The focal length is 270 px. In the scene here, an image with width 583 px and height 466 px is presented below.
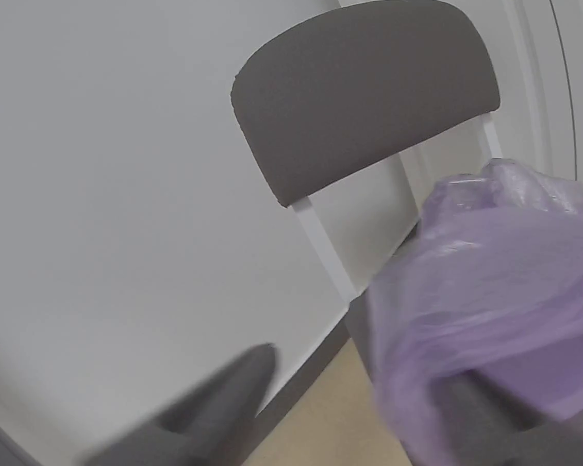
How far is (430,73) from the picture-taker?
0.287 metres

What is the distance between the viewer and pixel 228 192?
2.007 feet

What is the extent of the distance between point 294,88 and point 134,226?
16.11 inches

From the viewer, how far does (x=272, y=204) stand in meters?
0.679

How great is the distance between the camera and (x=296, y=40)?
27.3cm

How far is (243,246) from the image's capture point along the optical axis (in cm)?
65.2

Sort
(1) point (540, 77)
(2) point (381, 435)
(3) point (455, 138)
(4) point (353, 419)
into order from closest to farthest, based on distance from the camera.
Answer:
(1) point (540, 77), (3) point (455, 138), (2) point (381, 435), (4) point (353, 419)

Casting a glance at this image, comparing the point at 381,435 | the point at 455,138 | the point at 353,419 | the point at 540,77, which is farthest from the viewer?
the point at 353,419

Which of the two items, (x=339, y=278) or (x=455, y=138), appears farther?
(x=455, y=138)

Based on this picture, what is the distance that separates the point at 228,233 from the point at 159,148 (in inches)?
9.35

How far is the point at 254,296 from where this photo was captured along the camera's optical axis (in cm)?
67.7

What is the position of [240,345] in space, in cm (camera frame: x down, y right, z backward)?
(28.1, -13.5, -66.0)

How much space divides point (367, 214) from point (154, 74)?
699 millimetres

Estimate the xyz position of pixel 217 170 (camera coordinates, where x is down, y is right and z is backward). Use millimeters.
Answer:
(-135, -167, -586)

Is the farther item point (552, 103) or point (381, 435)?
point (381, 435)

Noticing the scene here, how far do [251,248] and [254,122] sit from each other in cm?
40.6

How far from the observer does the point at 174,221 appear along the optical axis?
54.7 cm

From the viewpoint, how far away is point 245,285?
661 millimetres

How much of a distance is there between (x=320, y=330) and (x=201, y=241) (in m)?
0.450

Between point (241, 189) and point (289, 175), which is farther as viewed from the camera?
point (241, 189)

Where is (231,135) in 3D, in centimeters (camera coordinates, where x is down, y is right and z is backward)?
(-21.8, -14.2, -59.3)

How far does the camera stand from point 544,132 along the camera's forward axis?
12.54 inches

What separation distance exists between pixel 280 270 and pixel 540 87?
70.2 cm
